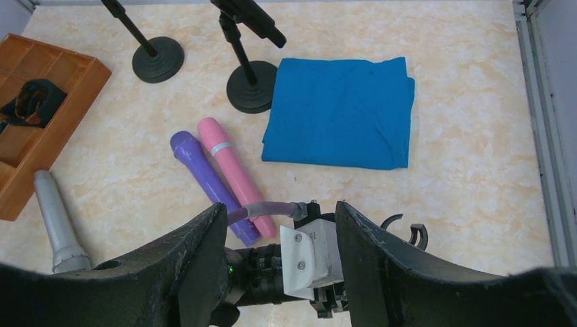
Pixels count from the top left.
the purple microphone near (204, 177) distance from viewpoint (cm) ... 48
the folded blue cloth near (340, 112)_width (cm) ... 24
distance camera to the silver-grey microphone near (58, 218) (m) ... 0.50
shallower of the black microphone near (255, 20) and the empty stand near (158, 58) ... black microphone
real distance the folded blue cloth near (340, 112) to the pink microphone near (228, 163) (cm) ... 21
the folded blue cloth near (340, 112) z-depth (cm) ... 51
